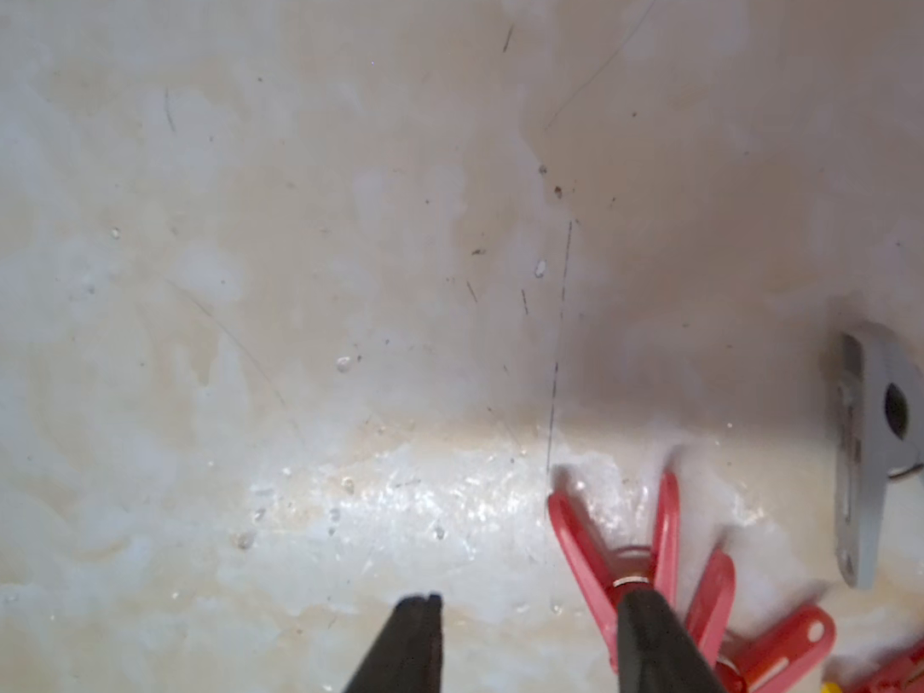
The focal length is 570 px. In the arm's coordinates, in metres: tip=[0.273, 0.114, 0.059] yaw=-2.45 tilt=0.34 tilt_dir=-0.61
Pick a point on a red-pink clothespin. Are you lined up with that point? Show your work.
Red-pink clothespin: at (667, 541)
Going straight down, the gripper lands at: (560, 509)
Gap right in the picture ≈ 0.026 m
Gap up in the picture ≈ -0.006 m
Picture right, in the arm's axes = (cos(yaw), sin(yaw)) = (cos(-2.45), sin(-2.45)) = (-0.770, -0.638)
Picture up, in the arm's axes = (-sin(yaw), cos(yaw)) = (0.638, -0.770)
Move = gap right · picture right + gap up · picture up = 0.026 · (-0.770, -0.638) + (-0.006) · (0.638, -0.770) = (-0.024, -0.012) m
Goal = tip + move = (0.273, 0.114) + (-0.024, -0.012) = (0.249, 0.102) m
Distance to move = √((-0.024)² + (-0.012)²) = 0.027 m
Lined up (within 0.02 m)? 0.027 ≥ 0.02, so no
